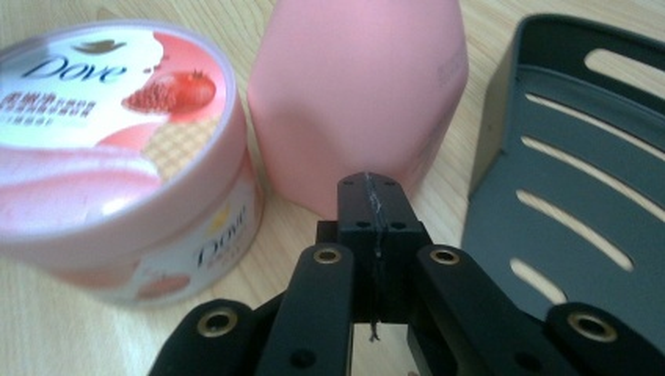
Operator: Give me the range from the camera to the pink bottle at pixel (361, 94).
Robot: 9.4 cm
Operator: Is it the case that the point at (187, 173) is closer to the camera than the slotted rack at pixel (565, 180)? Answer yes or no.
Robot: yes
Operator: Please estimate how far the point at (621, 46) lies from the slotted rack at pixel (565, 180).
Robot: 9.2 cm
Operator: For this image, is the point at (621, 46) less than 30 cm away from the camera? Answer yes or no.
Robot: yes
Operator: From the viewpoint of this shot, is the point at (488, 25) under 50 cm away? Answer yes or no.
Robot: yes
